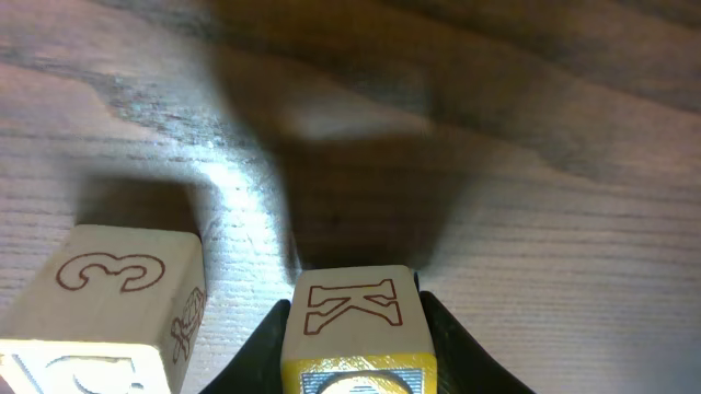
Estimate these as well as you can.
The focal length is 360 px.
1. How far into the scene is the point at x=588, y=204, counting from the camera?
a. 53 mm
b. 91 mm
b. 91 mm
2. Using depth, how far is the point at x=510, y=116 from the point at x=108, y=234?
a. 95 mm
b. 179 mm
a. 95 mm
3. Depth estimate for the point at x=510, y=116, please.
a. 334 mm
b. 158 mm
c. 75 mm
c. 75 mm
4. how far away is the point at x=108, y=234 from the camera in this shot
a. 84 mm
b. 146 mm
a. 84 mm
